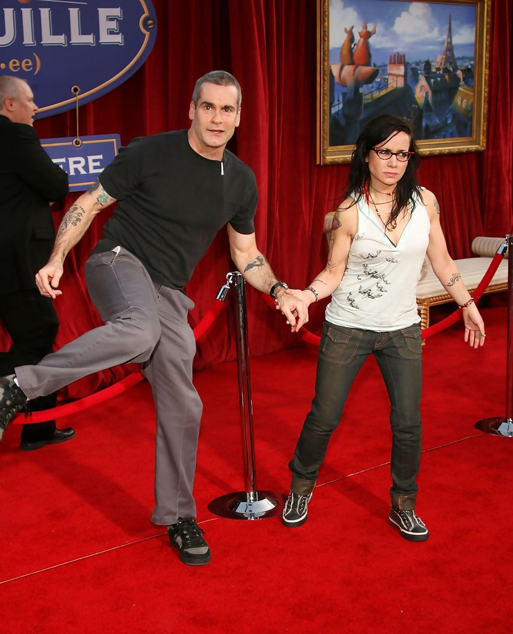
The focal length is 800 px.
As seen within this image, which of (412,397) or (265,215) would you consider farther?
(265,215)

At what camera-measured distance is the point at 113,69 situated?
4.97 m

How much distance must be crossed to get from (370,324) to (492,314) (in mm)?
4531

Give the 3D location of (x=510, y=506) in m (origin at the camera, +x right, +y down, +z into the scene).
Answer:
(1.14, 0.85, 3.62)

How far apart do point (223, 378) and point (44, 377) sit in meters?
2.95

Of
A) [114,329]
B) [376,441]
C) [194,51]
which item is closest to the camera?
[114,329]

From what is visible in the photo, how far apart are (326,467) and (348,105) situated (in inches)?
131

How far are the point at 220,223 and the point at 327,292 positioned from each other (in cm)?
52

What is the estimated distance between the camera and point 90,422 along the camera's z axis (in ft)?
15.8

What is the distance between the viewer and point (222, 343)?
5.99 m

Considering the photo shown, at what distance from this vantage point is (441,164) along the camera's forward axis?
721cm

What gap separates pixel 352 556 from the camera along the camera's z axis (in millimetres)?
3191

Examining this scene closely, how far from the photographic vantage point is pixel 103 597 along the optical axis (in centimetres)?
295

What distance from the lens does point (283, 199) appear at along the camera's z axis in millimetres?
6137

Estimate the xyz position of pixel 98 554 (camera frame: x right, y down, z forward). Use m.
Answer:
(-0.64, 0.96, 3.27)

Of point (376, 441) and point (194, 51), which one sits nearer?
point (376, 441)

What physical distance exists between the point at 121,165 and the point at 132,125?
2295mm

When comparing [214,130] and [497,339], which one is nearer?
[214,130]

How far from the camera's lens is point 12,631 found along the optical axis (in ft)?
9.04

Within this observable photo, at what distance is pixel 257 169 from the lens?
18.5 ft

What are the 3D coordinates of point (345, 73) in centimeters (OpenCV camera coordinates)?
(69, -189, 625)

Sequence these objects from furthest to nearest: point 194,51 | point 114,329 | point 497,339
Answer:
point 497,339 > point 194,51 > point 114,329

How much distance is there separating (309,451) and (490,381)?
2515 mm
